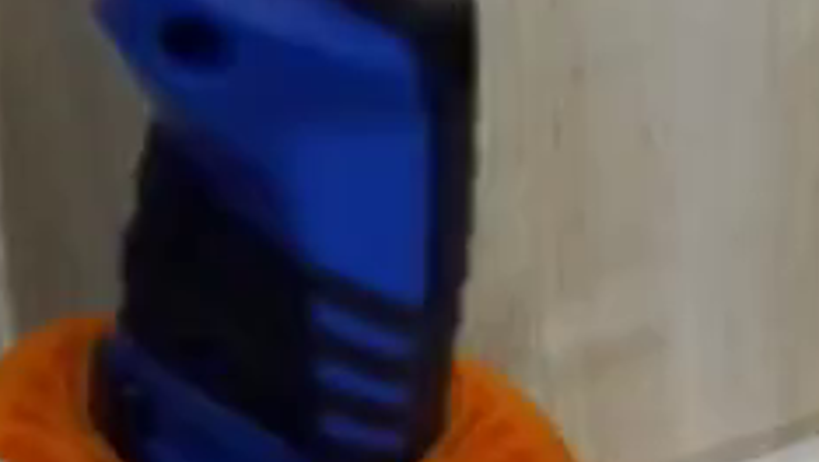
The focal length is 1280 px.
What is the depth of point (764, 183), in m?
0.408
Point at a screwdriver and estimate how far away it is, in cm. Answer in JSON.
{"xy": [285, 250], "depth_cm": 16.1}
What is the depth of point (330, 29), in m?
0.151
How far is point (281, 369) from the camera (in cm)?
16.7
